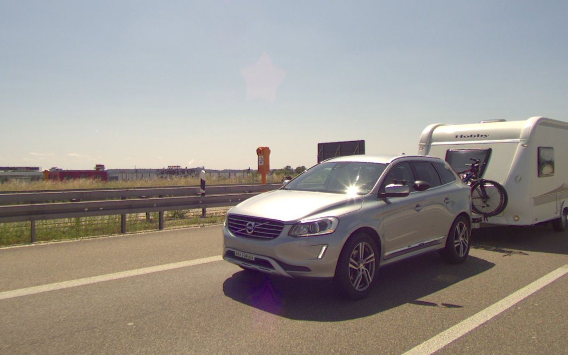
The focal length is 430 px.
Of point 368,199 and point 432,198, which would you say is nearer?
point 368,199

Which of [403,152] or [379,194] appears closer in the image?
[379,194]

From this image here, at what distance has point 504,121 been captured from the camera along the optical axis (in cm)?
983

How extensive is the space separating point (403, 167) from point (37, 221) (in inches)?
300

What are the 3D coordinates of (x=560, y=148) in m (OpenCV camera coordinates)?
(6.00, -0.64, 10.24)

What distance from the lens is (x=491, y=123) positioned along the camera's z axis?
9934 mm

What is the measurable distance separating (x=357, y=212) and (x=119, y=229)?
6.85m

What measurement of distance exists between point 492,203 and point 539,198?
92cm

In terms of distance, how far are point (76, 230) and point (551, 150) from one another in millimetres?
10656

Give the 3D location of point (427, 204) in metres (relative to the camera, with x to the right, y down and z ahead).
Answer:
(1.94, 0.35, 6.18)

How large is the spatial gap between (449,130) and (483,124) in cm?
71

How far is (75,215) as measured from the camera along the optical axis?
8.51 m

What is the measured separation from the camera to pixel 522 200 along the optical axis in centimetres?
883

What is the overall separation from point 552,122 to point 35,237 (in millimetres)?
11263

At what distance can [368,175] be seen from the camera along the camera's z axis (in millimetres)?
7149

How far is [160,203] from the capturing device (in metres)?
10.1

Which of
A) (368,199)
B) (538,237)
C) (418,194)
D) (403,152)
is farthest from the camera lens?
(538,237)

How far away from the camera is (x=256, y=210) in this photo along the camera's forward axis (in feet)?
18.7

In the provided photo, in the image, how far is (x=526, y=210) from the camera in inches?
350

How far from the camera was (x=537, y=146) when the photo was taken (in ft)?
29.5

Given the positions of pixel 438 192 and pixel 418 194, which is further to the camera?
pixel 438 192

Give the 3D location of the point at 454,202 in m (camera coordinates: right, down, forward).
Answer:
(2.52, 0.35, 6.83)

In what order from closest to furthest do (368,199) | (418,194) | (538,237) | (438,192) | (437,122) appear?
(368,199)
(418,194)
(438,192)
(538,237)
(437,122)
